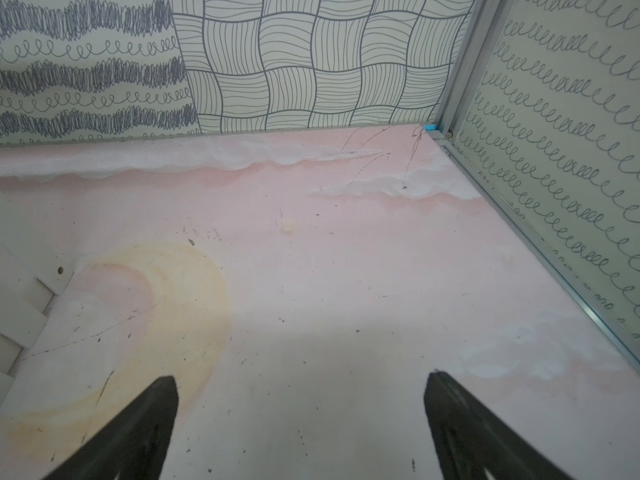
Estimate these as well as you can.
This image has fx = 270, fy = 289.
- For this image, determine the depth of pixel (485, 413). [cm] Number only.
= 16.4
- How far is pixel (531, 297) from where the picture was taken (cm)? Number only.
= 23.0
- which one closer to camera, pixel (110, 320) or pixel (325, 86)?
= pixel (110, 320)
